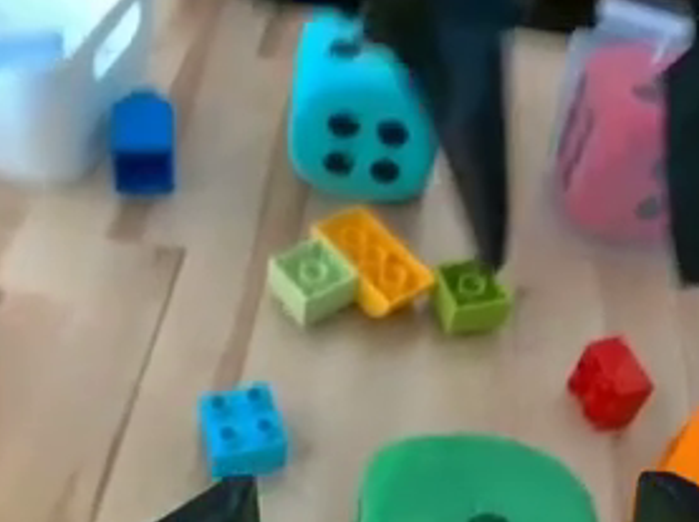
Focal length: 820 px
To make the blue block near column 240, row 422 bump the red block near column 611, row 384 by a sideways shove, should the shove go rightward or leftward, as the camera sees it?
rightward
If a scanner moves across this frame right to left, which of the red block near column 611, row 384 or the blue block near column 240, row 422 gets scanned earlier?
the red block
